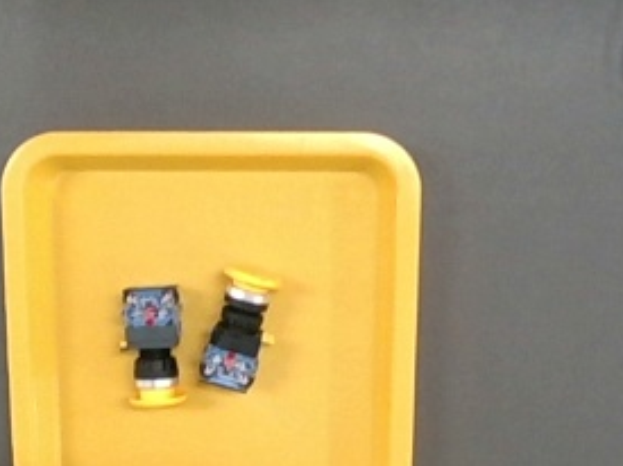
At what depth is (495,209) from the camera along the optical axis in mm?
597

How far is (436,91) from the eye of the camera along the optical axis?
0.59 metres

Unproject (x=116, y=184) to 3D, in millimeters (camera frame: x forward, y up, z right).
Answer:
(586, 32, -130)

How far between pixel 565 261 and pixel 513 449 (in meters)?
0.13

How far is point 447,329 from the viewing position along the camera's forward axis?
1.967ft

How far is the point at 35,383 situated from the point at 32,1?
25.1cm

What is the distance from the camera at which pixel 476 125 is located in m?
0.59

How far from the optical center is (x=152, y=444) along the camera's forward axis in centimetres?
59.4

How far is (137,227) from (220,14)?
148 mm

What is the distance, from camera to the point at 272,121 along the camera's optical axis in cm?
59.0

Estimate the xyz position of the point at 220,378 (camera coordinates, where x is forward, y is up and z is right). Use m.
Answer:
(0.556, -0.094, -0.059)

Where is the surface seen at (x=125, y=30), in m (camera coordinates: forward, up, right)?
(0.586, 0.131, -0.122)

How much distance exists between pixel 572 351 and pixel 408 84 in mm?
210

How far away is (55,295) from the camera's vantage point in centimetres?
58.6

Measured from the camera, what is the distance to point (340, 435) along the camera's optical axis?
0.60m

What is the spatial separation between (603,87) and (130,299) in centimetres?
33.5

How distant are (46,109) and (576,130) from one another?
0.35m

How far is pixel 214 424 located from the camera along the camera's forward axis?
0.59 meters
